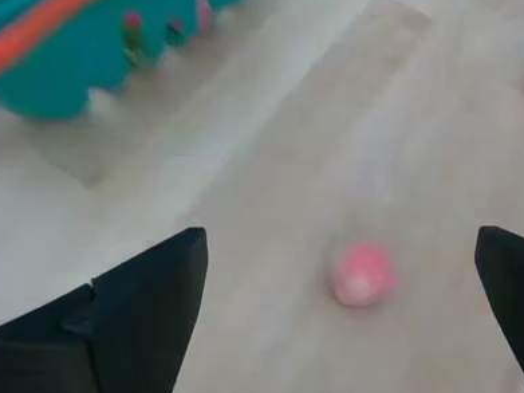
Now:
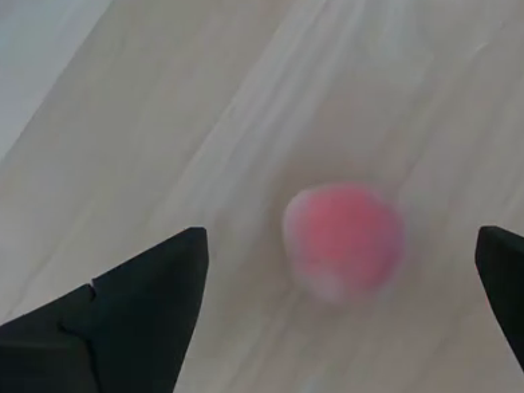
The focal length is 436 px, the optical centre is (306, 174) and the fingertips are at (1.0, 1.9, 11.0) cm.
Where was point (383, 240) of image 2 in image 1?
[386, 274]
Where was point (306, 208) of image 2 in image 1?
[347, 253]
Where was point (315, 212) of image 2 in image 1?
[352, 254]
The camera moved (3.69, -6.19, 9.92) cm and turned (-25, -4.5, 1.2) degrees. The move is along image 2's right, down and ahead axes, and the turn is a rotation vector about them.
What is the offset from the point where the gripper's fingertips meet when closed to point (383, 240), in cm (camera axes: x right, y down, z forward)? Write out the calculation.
Match in image 1: (386, 274)
Lens distortion: small
Corrected for the turn = (386, 274) rotated by (25, 4.5, -1.2) degrees = (422, 79)
Parallax in y = 79 - 240 = -161 px
Pixels from centre = 79 - 174 = -95 px
Depth = (focal length * move down - pixels from centre * move ahead) / parallax = (436 * (-6.19) - (-95) * 9.92) / (-161) = (-2698.84 - (-942.4)) / (-161) = -1756.44 / (-161) = 10.9 cm
Right of the camera = (x - centre x) * depth / focal length = (383 - 306) * 10.9 / 436 = 1.9 cm
Down from the camera = (y - centre y) * depth / focal length = (240 - 174) * 10.9 / 436 = 1.6 cm
From the fingertips = (right, down, depth) - fingertips = (1.9, 1.6, 10.9) - (1.0, 1.9, 11.0) = (0.9, -0.3, -0.1) cm
Between the fingers? yes
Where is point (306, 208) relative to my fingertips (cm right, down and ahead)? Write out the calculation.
Match in image 1: (347, 253)
Lens distortion: small
Corrected for the turn = (347, 253) rotated by (25, 4.5, -1.2) degrees = (383, 58)
Parallax in y = 58 - 208 = -150 px
Pixels from centre = 58 - 174 = -116 px
Depth = (focal length * move down - pixels from centre * move ahead) / parallax = (436 * (-6.19) - (-116) * 9.92) / (-150) = (-2698.84 - (-1150.72)) / (-150) = -1548.12 / (-150) = 10.3 cm
Right of the camera = (x - centre x) * depth / focal length = (306 - 306) * 10.3 / 436 = 0.0 cm
Down from the camera = (y - centre y) * depth / focal length = (208 - 174) * 10.3 / 436 = 0.8 cm
From the fingertips = (right, down, depth) - fingertips = (0.0, 0.8, 10.3) - (1.0, 1.9, 11.0) = (-1.0, -1.1, -0.7) cm
Between the fingers? maybe
